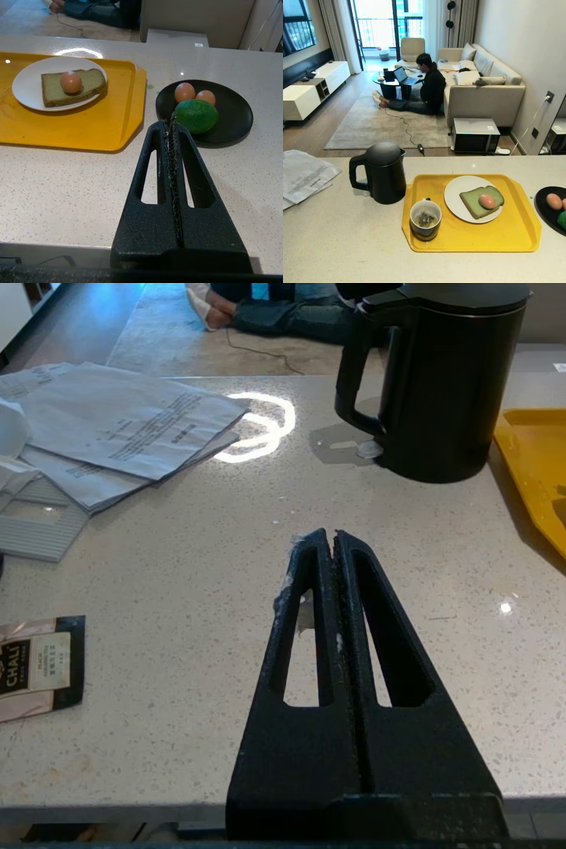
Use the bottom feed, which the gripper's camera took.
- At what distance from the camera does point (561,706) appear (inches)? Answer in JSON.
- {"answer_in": 15.2}
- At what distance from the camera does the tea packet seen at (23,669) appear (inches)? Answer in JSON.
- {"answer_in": 16.0}
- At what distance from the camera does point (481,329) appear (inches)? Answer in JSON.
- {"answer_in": 18.1}
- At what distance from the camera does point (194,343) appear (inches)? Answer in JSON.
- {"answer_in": 107.6}
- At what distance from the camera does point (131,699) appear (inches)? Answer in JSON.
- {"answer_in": 15.6}
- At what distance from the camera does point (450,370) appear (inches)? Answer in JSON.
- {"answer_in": 19.2}
